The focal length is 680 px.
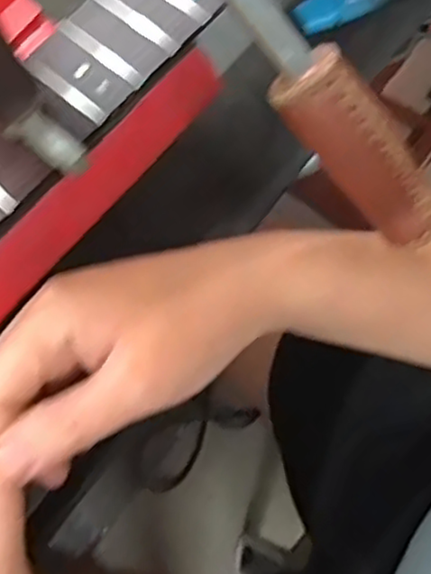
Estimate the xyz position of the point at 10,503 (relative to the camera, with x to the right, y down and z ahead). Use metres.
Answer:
(-0.081, 0.083, 0.304)

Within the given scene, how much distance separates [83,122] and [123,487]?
0.894 meters

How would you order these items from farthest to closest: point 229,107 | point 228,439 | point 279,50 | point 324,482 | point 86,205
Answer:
point 228,439, point 324,482, point 229,107, point 86,205, point 279,50

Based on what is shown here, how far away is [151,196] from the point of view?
40.8 centimetres

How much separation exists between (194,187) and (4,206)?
0.129m

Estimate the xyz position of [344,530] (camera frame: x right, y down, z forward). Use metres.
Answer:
(0.094, 0.168, 0.522)

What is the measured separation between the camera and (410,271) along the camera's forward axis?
13.34 inches

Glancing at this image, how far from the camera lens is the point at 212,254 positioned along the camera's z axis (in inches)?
12.89

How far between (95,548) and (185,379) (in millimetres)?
878

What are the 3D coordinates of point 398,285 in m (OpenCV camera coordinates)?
(0.092, -0.002, 0.339)

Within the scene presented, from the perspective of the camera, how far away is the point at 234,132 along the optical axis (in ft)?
1.335

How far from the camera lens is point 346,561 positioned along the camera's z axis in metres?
0.514

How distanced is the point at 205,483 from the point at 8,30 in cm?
83.4

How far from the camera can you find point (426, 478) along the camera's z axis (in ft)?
1.675

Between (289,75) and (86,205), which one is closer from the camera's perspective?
(289,75)

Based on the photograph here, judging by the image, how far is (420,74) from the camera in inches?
30.44

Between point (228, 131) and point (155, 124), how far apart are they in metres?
0.068

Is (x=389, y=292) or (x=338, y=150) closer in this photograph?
(x=338, y=150)

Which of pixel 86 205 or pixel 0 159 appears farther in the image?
pixel 86 205

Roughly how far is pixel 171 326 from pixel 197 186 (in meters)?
0.123

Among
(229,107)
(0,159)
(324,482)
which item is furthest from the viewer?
(324,482)

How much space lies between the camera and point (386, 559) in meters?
0.503

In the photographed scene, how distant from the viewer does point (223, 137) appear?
40.8cm
